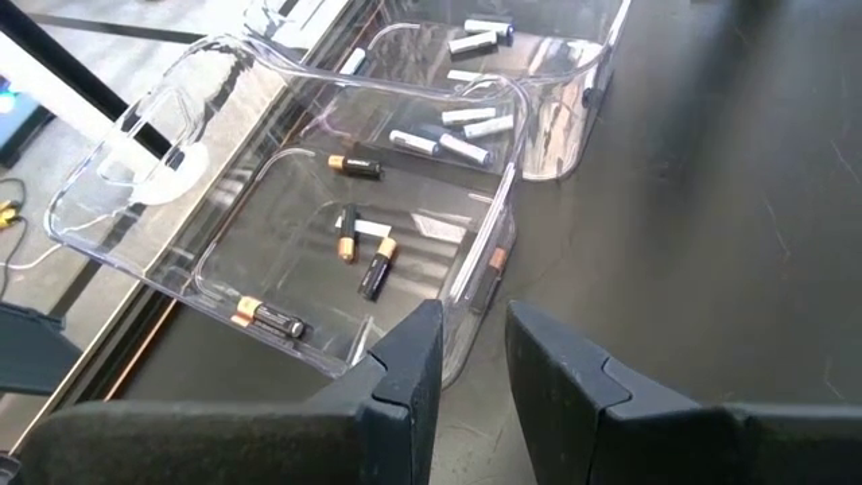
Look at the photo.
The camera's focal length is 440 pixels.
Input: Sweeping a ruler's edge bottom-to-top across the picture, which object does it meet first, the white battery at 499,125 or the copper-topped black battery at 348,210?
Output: the copper-topped black battery
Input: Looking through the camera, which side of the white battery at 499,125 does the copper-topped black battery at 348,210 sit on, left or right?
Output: left
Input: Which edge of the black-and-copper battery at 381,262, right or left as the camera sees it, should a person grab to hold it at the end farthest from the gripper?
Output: left
